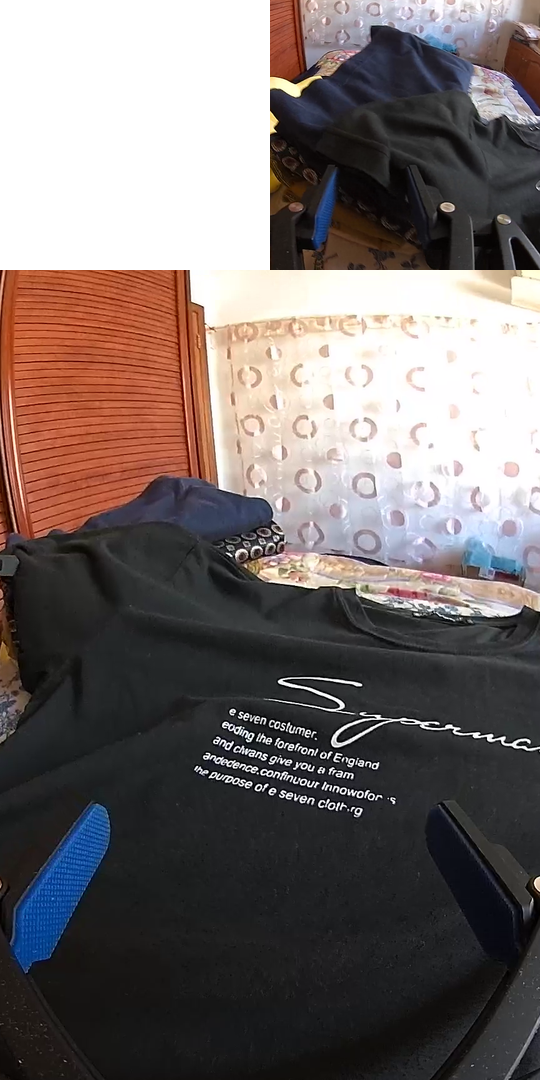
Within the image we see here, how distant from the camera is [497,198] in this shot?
20.0 cm

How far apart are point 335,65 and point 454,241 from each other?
111.7 centimetres

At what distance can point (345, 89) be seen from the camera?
19.4 centimetres

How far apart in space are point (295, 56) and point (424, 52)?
0.951m

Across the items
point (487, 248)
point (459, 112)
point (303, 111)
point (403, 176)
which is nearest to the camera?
point (487, 248)

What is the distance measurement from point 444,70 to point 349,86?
13.0 cm

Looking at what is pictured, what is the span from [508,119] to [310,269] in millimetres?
412

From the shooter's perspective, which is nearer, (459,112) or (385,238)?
(385,238)

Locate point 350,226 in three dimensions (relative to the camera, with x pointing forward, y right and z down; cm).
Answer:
(14.6, -4.3, 7.8)

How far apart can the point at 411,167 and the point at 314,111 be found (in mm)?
95

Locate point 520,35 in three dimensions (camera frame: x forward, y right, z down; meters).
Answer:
(1.684, 1.371, -1.060)

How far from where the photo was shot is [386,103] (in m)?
0.177

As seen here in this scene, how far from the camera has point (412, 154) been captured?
0.139 m

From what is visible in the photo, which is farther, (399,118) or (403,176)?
(399,118)

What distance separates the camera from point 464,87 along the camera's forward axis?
250mm

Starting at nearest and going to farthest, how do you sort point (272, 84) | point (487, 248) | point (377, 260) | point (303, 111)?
point (487, 248) → point (303, 111) → point (377, 260) → point (272, 84)

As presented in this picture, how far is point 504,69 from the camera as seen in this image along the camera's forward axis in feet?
6.737

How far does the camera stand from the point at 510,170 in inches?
9.51

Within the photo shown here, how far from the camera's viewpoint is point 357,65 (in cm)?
22.0

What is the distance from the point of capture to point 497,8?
1.579 meters

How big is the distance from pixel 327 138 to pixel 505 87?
135.8 centimetres

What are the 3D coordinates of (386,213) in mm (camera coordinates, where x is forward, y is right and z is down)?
(129, -11, 56)
